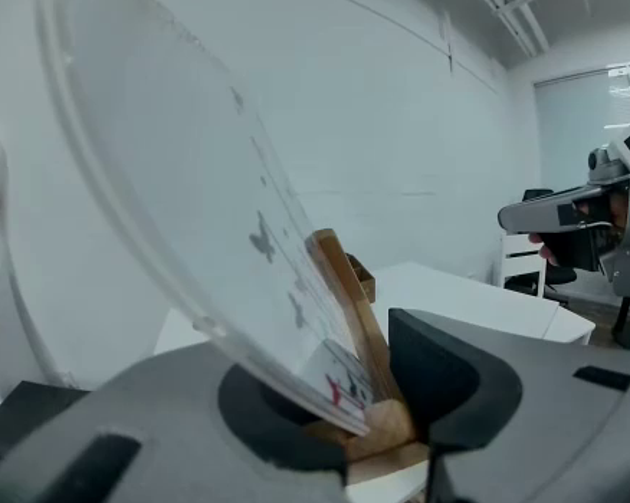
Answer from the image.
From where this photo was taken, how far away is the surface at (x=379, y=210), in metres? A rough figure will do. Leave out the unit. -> 1.03
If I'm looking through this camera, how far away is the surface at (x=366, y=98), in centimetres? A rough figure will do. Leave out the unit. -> 87
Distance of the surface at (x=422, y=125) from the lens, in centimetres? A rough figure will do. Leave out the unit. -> 103
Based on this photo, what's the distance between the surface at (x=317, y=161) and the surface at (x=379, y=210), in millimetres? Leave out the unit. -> 397
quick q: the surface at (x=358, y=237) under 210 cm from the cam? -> Yes
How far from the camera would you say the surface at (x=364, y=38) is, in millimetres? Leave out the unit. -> 783
